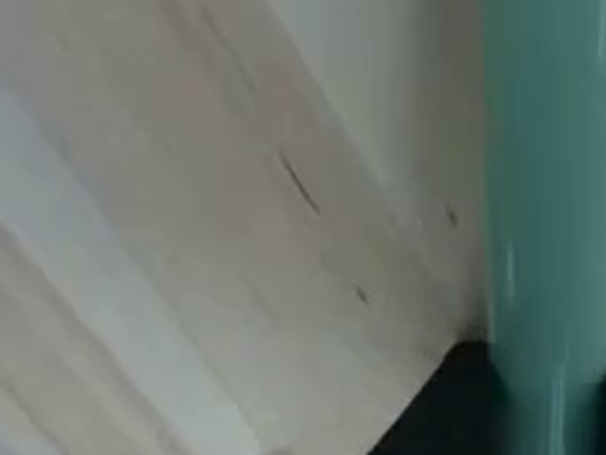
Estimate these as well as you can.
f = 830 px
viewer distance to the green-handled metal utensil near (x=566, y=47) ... 7.3 cm
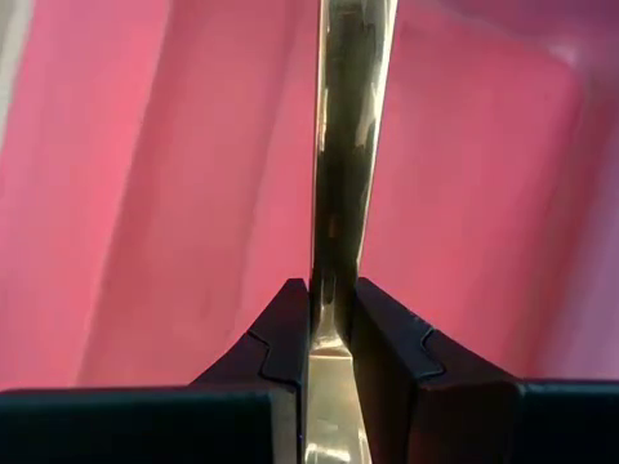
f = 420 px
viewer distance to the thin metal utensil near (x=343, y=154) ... 8.2 cm
